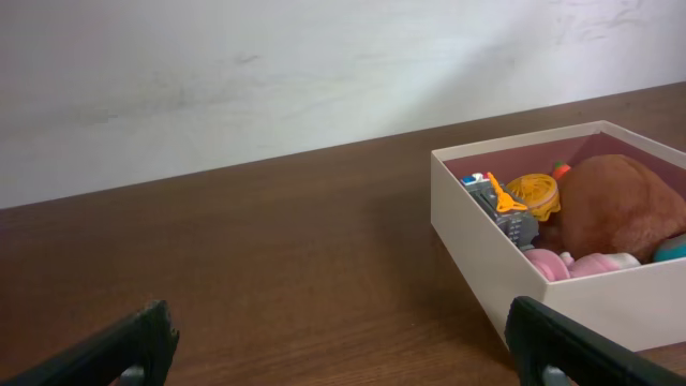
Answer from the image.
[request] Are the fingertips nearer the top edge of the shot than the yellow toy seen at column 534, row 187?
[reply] No
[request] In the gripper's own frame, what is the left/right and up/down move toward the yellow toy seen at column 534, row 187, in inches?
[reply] 7.2 inches right, 2.7 inches down
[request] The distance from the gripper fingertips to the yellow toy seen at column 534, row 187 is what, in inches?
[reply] Roughly 11.9 inches
